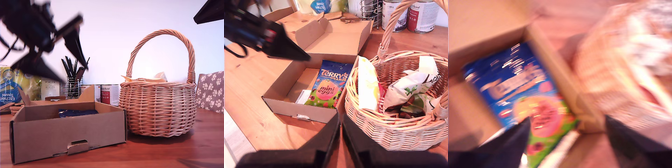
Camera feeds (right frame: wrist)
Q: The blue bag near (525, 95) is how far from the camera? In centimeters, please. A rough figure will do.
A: 23
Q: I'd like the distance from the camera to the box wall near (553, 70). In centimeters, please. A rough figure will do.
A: 26
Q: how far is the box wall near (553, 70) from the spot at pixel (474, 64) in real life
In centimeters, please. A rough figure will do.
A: 11
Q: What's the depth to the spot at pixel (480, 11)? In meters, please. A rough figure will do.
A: 0.22
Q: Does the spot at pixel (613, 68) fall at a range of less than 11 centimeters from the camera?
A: no
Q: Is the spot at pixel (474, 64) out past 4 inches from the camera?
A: yes
